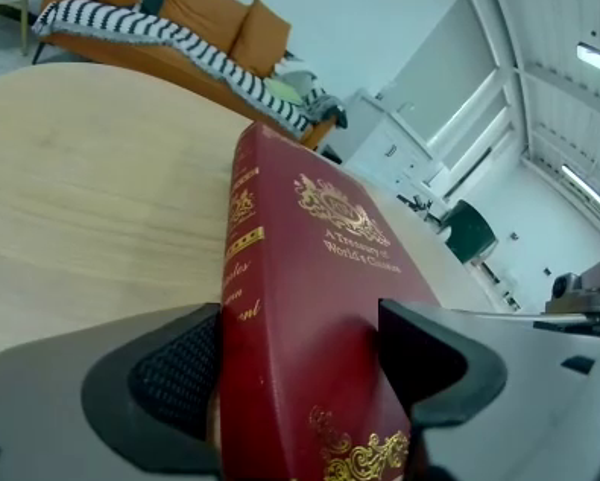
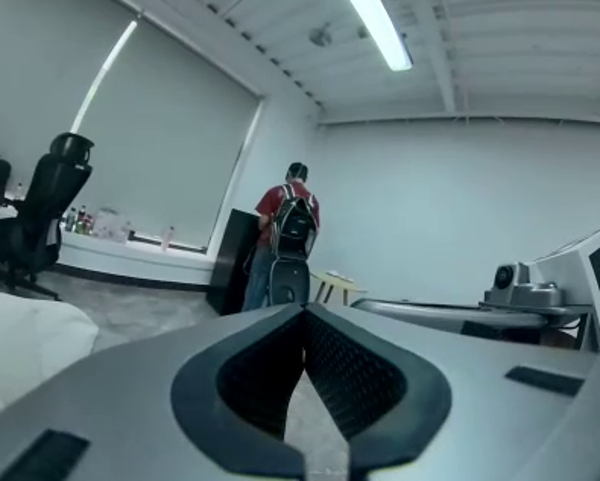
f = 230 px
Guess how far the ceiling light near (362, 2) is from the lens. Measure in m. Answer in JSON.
{"answer_m": 0.91}

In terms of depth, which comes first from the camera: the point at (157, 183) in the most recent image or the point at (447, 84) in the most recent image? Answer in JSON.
{"answer": "point at (447, 84) in the most recent image"}

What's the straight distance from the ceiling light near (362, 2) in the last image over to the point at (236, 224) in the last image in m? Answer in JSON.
{"answer_m": 2.15}

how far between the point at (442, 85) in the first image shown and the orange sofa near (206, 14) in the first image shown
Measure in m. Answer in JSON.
{"answer_m": 2.57}

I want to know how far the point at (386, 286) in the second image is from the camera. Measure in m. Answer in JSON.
{"answer_m": 2.40}

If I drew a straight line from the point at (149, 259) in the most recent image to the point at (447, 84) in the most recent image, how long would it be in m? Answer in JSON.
{"answer_m": 3.33}

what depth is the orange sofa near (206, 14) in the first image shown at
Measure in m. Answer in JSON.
{"answer_m": 0.86}

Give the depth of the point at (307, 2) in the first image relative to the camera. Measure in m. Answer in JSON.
{"answer_m": 1.07}

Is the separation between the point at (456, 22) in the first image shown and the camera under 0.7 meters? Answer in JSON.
{"answer": false}

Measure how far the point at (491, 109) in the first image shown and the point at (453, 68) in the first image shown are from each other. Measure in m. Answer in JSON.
{"answer_m": 1.39}

